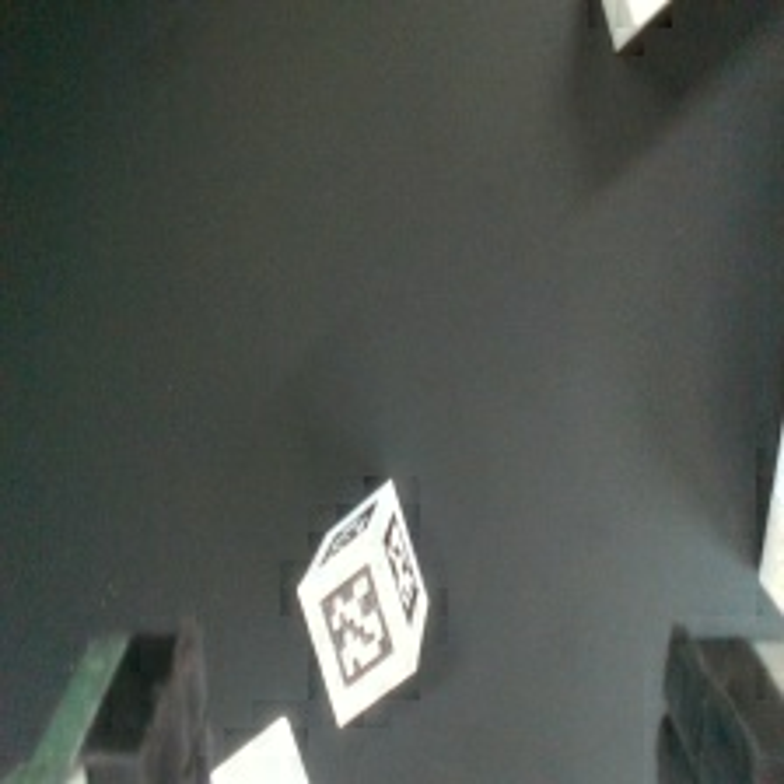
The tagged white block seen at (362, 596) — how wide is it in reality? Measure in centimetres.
4.1
